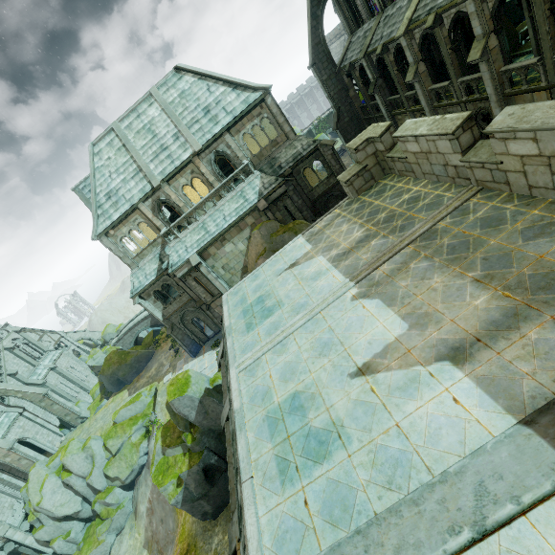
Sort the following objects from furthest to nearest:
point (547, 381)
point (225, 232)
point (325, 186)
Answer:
point (325, 186)
point (225, 232)
point (547, 381)

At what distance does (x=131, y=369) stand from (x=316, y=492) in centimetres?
3711

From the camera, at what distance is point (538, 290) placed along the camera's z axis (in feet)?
17.5

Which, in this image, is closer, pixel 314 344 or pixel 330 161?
pixel 314 344

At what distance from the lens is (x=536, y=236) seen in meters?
6.13

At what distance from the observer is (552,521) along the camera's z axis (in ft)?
11.4

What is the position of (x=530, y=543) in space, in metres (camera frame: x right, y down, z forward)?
(2.82, 2.97, 3.43)

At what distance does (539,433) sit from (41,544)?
4349 cm

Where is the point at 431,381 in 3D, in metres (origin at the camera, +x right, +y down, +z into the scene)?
(2.64, 1.79, 5.30)

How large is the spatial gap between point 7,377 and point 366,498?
49.0 metres

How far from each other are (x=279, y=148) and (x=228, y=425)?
74.1ft

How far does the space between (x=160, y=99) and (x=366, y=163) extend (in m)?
21.8

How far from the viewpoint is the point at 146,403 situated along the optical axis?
1183 inches

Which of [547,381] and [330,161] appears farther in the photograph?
[330,161]

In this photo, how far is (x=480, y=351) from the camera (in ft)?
16.9

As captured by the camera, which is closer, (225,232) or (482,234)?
(482,234)

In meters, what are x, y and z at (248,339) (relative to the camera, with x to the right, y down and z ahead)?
(-0.95, 1.98, 9.80)

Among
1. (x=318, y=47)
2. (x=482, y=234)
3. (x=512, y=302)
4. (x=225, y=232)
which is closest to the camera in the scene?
(x=512, y=302)

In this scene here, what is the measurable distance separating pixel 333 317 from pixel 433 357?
9.40 feet

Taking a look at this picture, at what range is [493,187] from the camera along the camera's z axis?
7.83 m

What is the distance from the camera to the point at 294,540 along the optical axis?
15.7 ft

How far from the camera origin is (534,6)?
1402cm

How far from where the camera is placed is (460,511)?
3866mm
